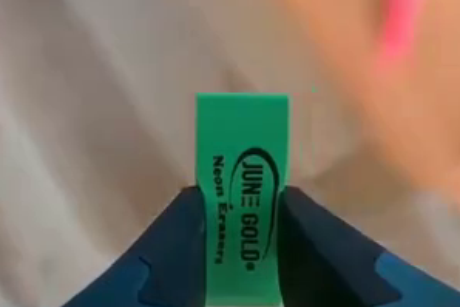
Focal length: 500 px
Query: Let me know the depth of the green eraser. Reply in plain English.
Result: 10.1 cm.
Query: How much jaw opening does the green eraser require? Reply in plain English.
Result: Something like 1.5 cm.
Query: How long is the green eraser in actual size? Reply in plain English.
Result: Estimated 4.3 cm.
